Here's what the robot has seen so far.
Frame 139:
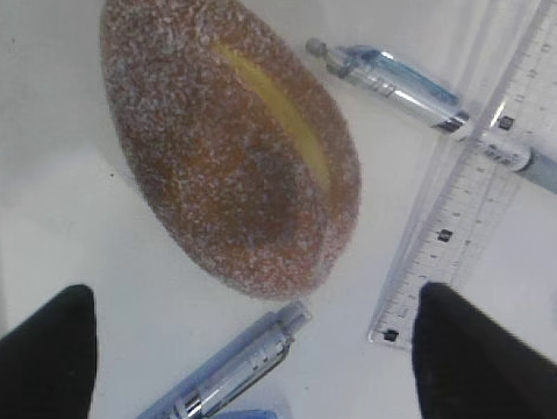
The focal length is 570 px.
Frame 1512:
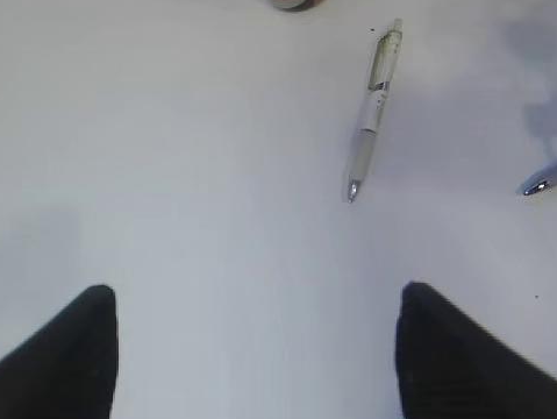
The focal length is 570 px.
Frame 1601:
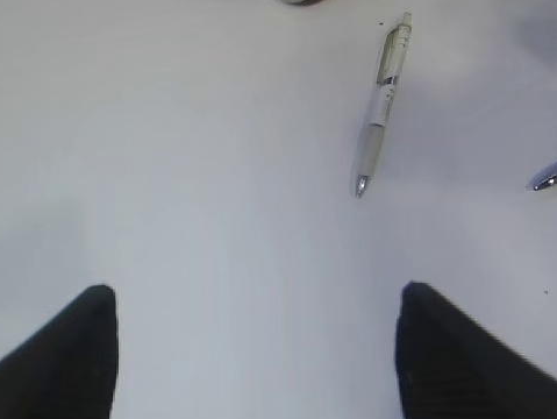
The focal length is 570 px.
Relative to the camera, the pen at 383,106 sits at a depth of 41.5cm.
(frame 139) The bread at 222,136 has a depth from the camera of 14.2cm.
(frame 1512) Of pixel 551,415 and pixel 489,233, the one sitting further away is pixel 489,233.
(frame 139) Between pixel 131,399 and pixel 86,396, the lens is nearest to pixel 86,396.
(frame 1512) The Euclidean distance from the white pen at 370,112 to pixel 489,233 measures 11.8cm.
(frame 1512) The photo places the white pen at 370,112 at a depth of 41.8cm.
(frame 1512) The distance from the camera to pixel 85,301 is 10.8cm.
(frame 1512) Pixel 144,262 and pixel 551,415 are 35.6cm apart.
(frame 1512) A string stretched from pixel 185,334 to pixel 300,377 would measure 8.3cm.
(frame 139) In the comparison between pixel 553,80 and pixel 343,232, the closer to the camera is pixel 343,232.
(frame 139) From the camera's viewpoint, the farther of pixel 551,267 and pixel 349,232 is pixel 551,267.
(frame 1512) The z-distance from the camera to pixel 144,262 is 40.7cm.
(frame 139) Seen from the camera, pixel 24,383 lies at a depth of 8.5cm.
